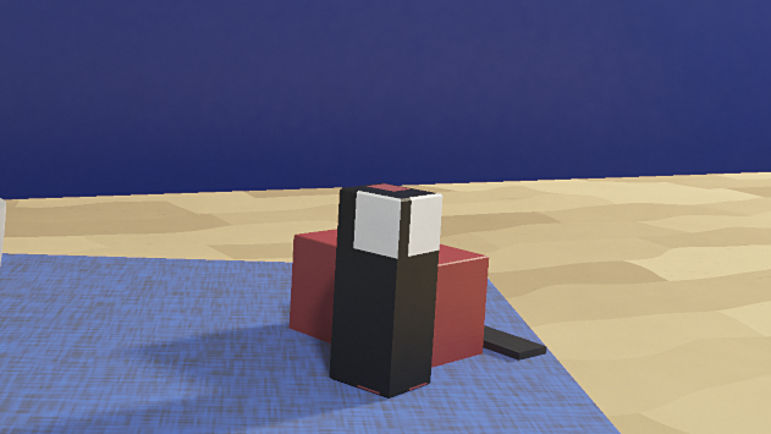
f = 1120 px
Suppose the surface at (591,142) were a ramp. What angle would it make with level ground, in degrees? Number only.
90

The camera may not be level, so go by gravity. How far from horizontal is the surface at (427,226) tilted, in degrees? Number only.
90

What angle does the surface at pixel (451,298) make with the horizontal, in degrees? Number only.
90

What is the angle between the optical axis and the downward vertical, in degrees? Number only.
80

